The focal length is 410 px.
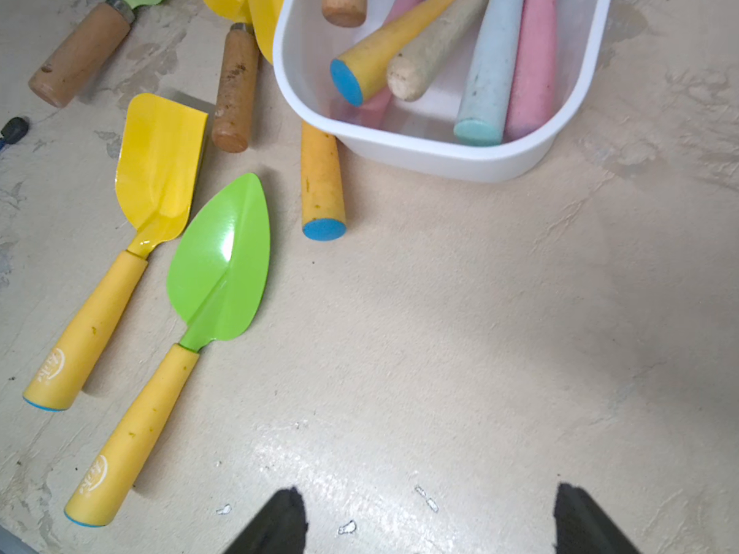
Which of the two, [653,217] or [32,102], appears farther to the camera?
[32,102]

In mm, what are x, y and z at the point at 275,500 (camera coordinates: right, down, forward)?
(-20, 45, 92)

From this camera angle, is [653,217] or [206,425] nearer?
[653,217]

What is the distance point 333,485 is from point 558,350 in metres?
0.15

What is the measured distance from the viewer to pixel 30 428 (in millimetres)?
328

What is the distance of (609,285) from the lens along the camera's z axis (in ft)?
0.73

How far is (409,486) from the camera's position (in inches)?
9.42

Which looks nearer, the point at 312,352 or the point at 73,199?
the point at 312,352

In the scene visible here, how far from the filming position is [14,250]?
14.15 inches

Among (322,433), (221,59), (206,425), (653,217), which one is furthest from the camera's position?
(221,59)

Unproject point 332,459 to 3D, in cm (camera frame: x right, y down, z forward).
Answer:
(-2.1, 10.3, 25.7)

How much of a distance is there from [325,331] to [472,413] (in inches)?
4.07

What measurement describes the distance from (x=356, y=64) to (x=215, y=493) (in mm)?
257

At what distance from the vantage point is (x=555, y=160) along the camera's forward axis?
24.2 cm

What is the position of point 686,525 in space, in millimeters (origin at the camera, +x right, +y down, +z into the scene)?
(164, 120, 192)

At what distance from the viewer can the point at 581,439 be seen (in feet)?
0.70

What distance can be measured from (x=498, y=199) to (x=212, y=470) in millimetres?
242

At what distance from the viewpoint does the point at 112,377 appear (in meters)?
0.31

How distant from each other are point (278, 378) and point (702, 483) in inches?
9.74

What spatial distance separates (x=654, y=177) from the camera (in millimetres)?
223

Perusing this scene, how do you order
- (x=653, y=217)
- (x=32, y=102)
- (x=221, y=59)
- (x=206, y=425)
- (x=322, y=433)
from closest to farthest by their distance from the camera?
1. (x=653, y=217)
2. (x=322, y=433)
3. (x=206, y=425)
4. (x=221, y=59)
5. (x=32, y=102)

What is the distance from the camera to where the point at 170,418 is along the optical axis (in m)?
0.29

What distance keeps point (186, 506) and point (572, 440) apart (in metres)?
0.24
